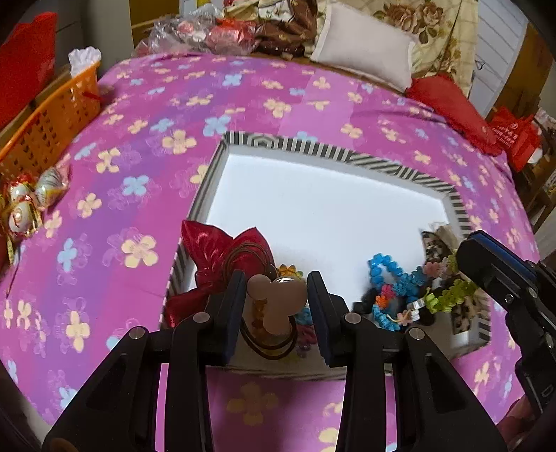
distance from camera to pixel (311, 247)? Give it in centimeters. 20.3 centimeters.
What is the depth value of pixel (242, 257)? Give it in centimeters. 15.9 centimeters.
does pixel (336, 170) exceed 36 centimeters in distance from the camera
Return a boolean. False
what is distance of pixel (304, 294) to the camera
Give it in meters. 0.120 meters.
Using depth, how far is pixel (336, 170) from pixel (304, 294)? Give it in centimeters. 18.2 centimeters.
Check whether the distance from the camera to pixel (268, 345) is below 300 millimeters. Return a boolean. True
